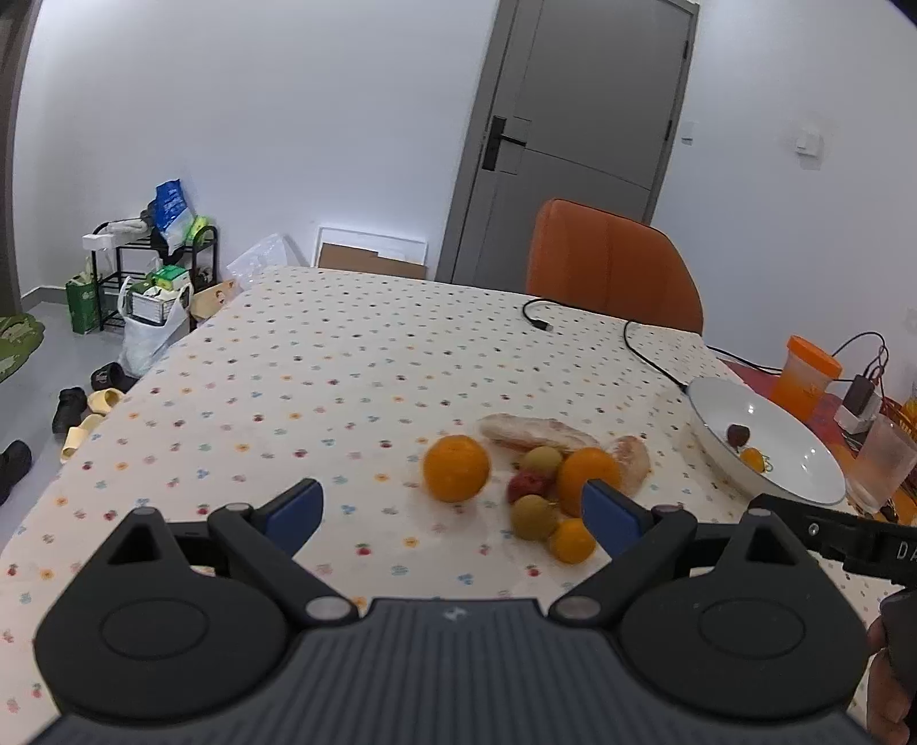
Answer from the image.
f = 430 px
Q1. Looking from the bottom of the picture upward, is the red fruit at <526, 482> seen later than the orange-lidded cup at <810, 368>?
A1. No.

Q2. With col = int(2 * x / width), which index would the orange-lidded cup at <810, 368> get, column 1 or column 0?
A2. Column 1.

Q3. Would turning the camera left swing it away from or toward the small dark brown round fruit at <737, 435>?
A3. Away from.

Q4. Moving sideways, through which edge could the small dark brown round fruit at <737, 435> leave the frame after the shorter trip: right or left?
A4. Right.

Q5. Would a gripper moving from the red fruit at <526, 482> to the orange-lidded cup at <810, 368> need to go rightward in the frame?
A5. Yes.

